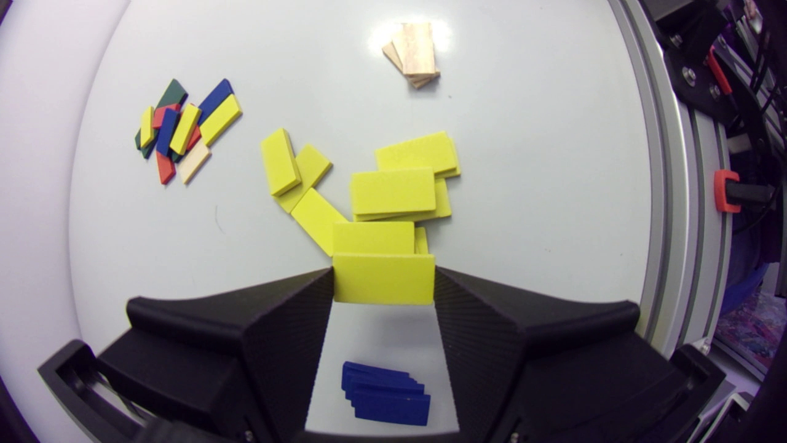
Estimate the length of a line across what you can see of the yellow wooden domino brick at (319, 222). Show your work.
Real size ≈ 2.2 cm
Edge pixels: (308, 234), (334, 208)
Size in the image = √((334 − 308)² + (234 − 208)²) = 37 px
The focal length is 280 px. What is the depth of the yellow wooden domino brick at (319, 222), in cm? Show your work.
Depth = focal length × real size ÷ size in the image = 280 × 2.2 ÷ 37 = 16.6 cm
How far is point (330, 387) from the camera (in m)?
0.161
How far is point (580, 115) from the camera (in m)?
0.139
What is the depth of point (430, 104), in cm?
16.0
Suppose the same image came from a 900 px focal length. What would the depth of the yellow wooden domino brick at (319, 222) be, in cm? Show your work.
Depth = focal length × real size ÷ size in the image = 900 × 2.2 ÷ 37 = 53.5 cm
